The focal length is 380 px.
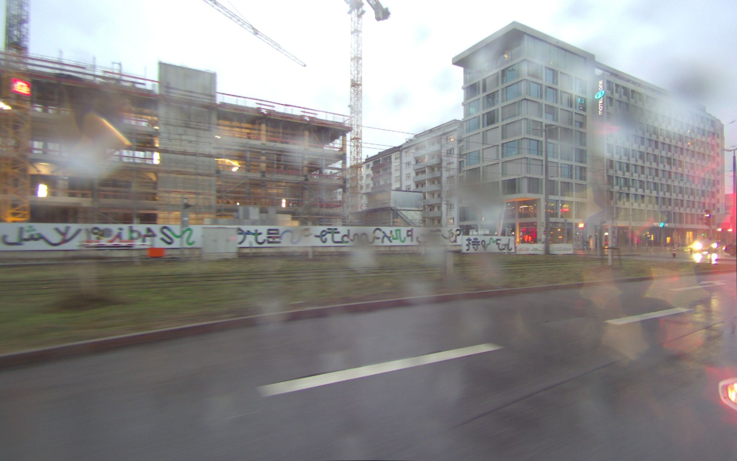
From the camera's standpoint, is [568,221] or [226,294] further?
[568,221]

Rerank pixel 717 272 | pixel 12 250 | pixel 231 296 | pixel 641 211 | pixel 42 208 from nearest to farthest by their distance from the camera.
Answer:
pixel 231 296 → pixel 717 272 → pixel 12 250 → pixel 42 208 → pixel 641 211

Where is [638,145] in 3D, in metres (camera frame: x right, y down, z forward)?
(54.36, -17.23, 76.83)

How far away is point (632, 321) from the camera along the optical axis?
6.64 m

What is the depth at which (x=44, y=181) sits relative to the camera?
41.2 metres

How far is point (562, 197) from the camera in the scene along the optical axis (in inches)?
2640

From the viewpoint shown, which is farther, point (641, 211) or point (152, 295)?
point (641, 211)

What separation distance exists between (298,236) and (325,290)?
29.5 meters

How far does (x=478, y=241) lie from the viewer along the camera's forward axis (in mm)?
47668

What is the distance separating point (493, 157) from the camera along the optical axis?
66934 mm

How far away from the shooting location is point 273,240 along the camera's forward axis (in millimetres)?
37833

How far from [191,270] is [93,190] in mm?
25853

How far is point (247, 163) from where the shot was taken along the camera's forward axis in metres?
52.1

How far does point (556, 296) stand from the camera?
902 cm

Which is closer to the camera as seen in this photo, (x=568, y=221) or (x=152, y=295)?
(x=152, y=295)

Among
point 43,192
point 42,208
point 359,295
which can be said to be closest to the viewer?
point 359,295

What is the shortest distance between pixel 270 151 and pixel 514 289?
4266 centimetres

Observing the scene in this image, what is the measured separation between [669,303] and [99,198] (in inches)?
1739

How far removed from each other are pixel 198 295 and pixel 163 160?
121 ft

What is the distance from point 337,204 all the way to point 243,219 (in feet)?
55.9

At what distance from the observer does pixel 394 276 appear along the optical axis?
14833 millimetres

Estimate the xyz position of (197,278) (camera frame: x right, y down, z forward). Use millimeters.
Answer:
(-6389, 1600, 13871)

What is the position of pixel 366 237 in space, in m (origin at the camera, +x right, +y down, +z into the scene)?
(-0.54, 0.45, 41.66)
